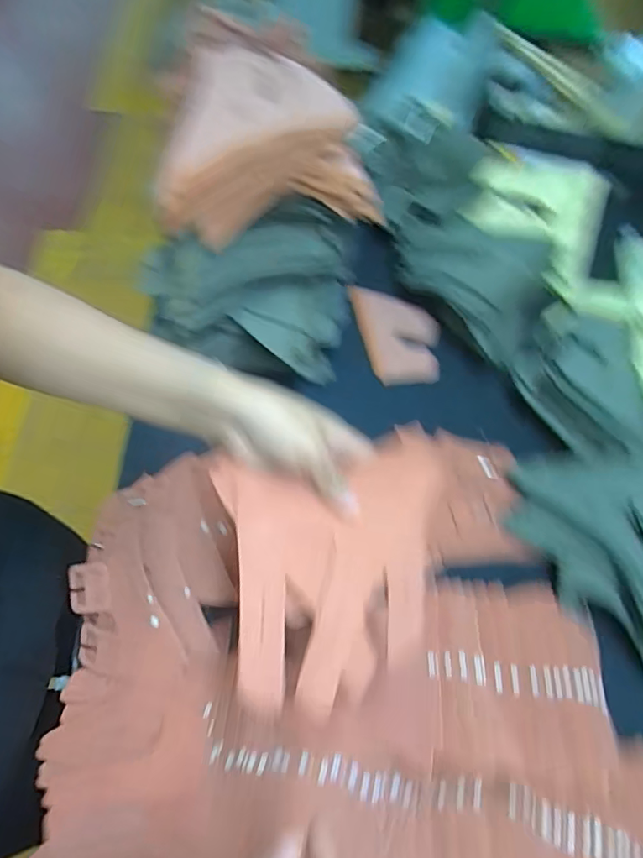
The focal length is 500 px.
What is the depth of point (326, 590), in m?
0.327
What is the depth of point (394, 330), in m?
0.692
